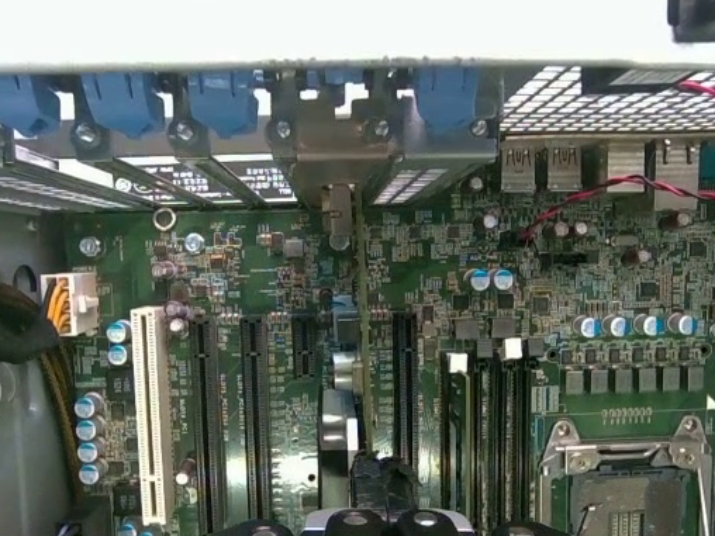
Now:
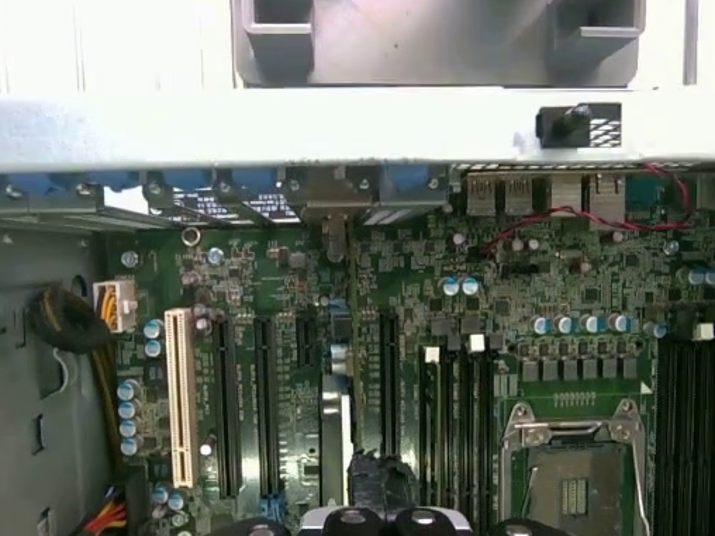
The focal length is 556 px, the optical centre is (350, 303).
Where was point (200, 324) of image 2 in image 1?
[175, 325]
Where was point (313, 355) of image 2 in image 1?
[312, 363]
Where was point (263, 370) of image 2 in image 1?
[252, 381]
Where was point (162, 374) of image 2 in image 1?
[129, 386]
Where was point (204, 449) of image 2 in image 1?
[180, 477]
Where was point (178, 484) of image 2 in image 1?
[147, 521]
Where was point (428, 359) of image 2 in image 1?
[453, 368]
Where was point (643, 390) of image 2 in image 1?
[710, 405]
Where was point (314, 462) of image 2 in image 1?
[313, 491]
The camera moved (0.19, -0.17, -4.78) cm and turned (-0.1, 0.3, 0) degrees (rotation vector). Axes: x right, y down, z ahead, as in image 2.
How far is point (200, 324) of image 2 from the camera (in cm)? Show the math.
Match in image 1: (175, 325)
Lens distortion: small
Without the rotation = (175, 325) rotated by (0.1, -0.3, 0) degrees = (172, 324)
Disparity in x = 172 - 200 = -28 px
Pixels from centre = 172 - 350 = -178 px
Depth = (focal length * move right - pixels from centre * move ahead) / disparity = (556 * 0.19 - (-178) * (-4.78)) / (-28) = (105.64 - 850.84) / (-28) = -745.2 / (-28) = 26.6 cm
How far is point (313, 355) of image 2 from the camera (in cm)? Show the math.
Match in image 1: (312, 363)
Lens distortion: small
Without the rotation = (312, 363) rotated by (0.1, -0.3, 0) degrees = (309, 362)
Disparity in y = 362 - 355 = 7 px, too small to triangulate
Estimated depth ~ 27.2 cm
